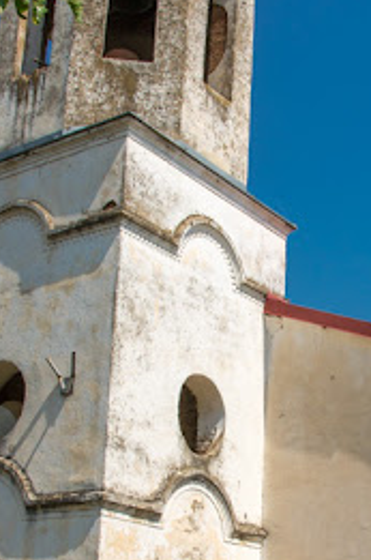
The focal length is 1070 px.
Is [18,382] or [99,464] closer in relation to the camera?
[99,464]

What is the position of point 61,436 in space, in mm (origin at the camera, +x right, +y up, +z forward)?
(-1433, -1812, 12388)

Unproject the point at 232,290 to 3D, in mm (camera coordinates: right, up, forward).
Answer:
(638, -149, 14411)

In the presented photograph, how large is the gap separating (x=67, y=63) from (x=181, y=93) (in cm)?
151

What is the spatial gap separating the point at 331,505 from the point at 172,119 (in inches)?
212

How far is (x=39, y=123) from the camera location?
1440cm

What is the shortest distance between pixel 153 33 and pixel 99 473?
6.73 meters

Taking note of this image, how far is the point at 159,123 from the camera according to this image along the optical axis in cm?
1409

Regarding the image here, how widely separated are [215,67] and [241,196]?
2031 mm

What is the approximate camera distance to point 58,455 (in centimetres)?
1232

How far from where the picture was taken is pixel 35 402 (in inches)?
507

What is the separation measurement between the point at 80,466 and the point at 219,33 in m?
6.91

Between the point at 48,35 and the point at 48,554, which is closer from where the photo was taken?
the point at 48,554

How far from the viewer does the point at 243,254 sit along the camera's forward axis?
1474 centimetres

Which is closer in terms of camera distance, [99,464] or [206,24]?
[99,464]

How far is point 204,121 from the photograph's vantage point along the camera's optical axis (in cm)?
1459

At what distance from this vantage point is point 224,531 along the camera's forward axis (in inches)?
524

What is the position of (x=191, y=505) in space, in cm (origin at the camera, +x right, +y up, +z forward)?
(7, -274, 1286)

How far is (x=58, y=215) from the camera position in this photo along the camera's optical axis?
13577 mm

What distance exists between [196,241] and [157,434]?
2.72 m

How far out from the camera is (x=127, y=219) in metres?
12.9
